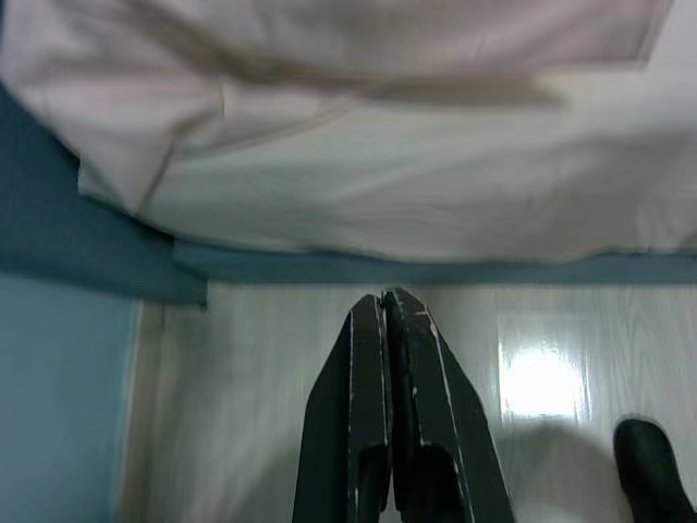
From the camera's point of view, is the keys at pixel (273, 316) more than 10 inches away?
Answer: I can't spot any keys.
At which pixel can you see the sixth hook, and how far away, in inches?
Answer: I can't tell, because I don't see any sixth hook.
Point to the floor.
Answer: (263, 372)
